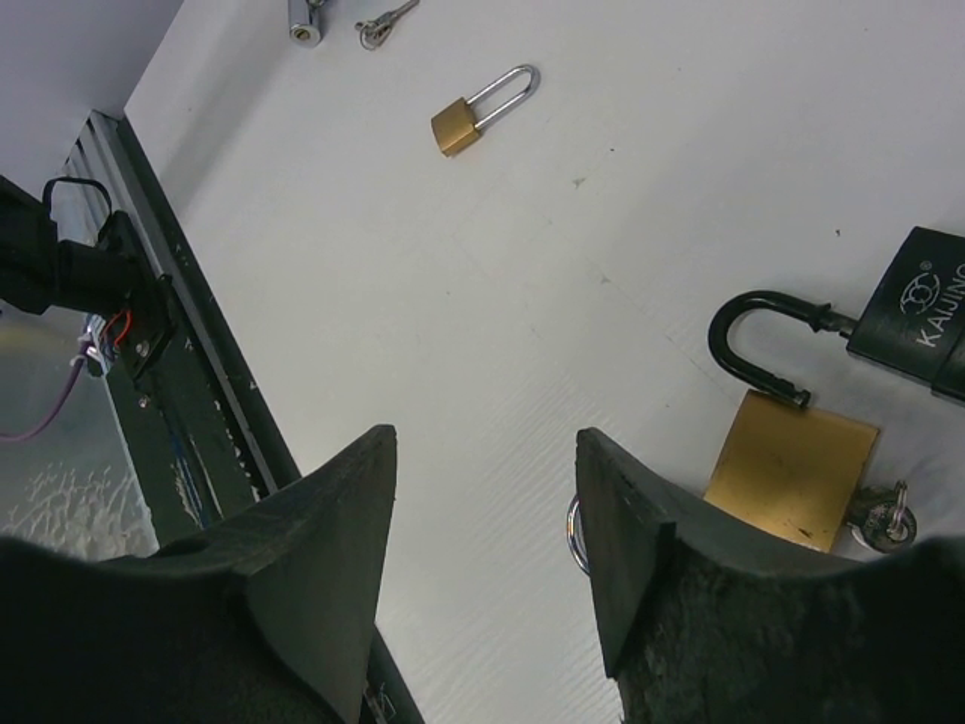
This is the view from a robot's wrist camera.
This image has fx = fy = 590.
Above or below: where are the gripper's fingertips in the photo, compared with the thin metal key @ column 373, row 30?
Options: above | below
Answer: below
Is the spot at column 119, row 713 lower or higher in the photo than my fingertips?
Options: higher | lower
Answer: lower
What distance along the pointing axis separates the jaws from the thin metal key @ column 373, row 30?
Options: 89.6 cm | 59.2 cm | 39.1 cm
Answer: 39.1 cm
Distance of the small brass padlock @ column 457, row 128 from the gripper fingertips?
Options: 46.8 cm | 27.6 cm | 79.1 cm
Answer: 27.6 cm
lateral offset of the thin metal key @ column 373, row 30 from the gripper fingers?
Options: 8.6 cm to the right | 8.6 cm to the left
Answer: 8.6 cm to the left
